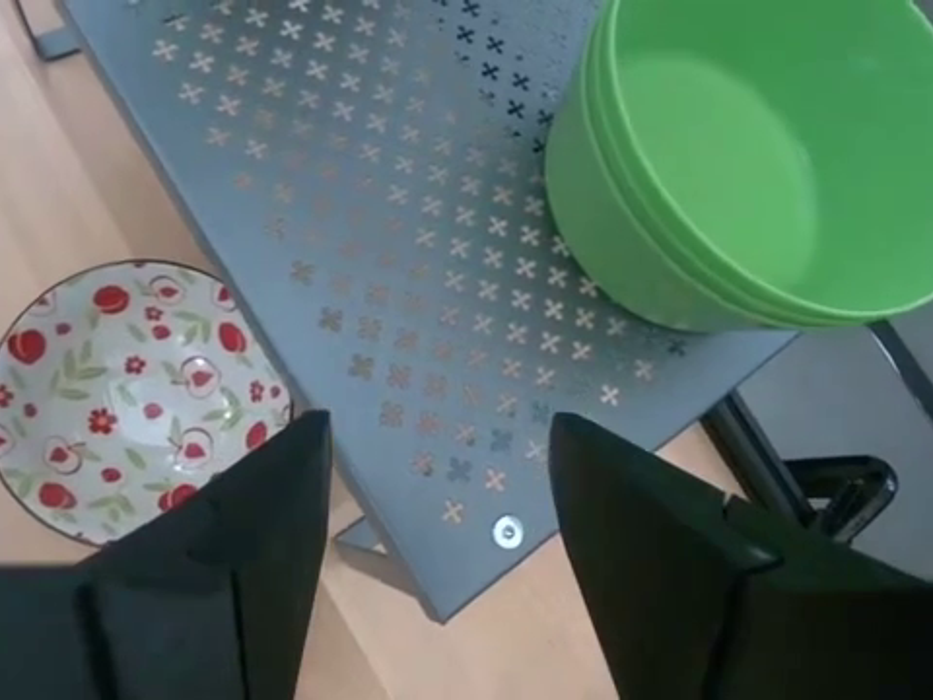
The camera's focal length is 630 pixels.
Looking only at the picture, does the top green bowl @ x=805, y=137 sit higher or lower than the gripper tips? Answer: Higher
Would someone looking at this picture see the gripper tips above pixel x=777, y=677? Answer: Yes
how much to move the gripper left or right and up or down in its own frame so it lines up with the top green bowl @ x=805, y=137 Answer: Right 5.4 inches and up 1.9 inches
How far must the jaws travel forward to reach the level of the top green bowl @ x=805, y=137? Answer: 5.2 inches
